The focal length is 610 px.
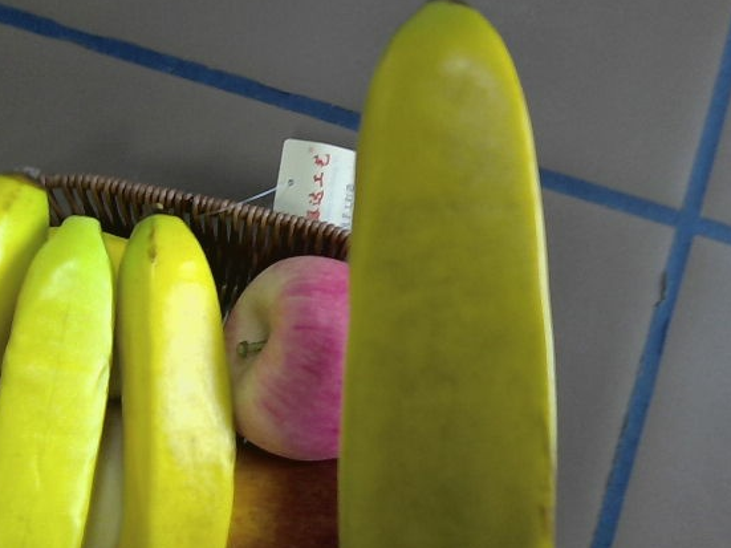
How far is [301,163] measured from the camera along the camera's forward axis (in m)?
0.300

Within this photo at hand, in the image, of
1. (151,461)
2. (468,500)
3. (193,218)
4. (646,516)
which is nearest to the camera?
(468,500)

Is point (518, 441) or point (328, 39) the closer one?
point (518, 441)

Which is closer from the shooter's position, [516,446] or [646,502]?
[516,446]

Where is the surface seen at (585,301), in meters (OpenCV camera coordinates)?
(0.115, 0.015, 0.319)

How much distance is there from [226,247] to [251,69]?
0.342ft

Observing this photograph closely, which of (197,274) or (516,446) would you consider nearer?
(516,446)

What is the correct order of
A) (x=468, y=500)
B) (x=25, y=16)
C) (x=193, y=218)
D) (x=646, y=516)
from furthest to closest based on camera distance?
(x=25, y=16) → (x=646, y=516) → (x=193, y=218) → (x=468, y=500)

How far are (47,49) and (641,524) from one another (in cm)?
39.8

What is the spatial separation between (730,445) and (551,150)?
7.03 inches

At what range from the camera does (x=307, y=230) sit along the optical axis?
278mm

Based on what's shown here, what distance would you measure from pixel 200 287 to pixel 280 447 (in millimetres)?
68

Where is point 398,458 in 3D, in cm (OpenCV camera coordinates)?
(0.6, 3.6, 11.9)

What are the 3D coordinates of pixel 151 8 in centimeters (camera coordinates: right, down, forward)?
(-11.6, -14.4, 33.3)

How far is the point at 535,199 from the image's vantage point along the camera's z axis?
0.123m

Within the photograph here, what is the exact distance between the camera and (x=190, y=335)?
225 mm

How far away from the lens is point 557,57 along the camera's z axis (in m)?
0.331

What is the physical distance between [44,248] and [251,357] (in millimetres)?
84

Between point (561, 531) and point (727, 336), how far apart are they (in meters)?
0.133

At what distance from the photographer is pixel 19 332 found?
209 mm

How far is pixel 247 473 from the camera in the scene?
0.809 ft

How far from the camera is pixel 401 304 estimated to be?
0.122 metres

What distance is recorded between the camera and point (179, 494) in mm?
217
